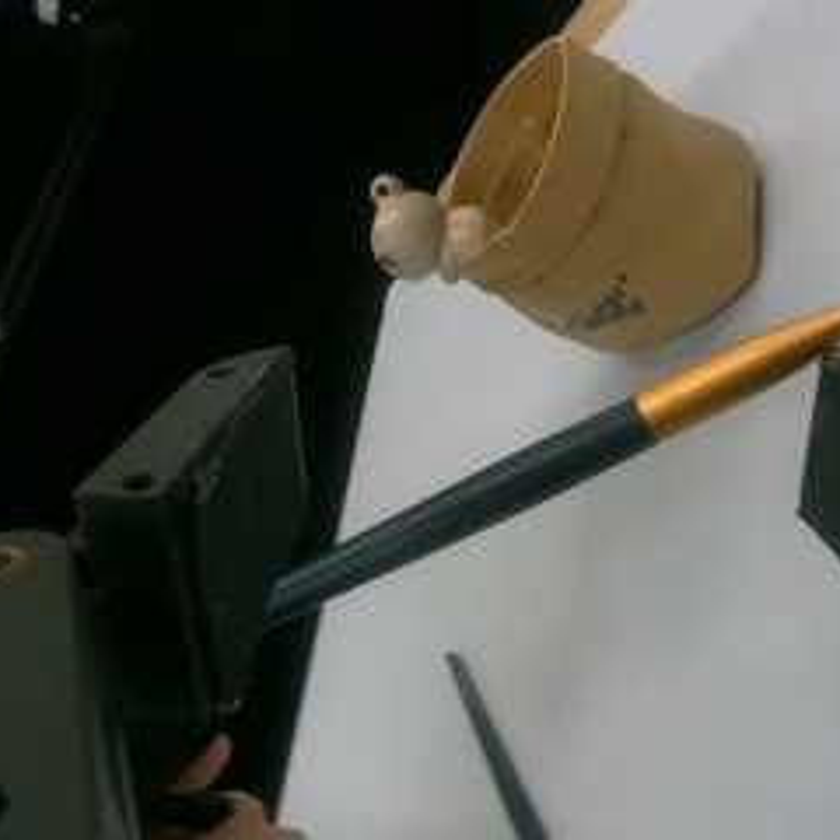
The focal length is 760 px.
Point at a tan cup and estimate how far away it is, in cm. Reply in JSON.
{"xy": [610, 180], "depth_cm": 20.3}
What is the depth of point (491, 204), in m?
0.26
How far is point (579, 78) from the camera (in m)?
0.20
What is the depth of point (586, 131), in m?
0.20
